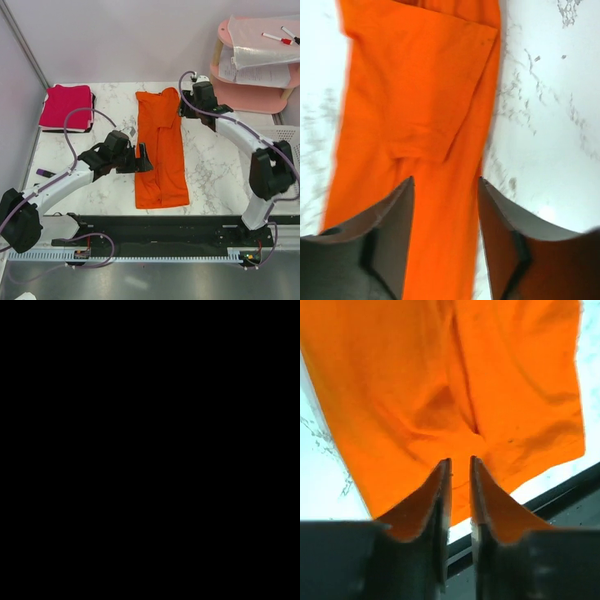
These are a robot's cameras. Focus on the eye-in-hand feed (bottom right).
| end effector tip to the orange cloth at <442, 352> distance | 100 mm |
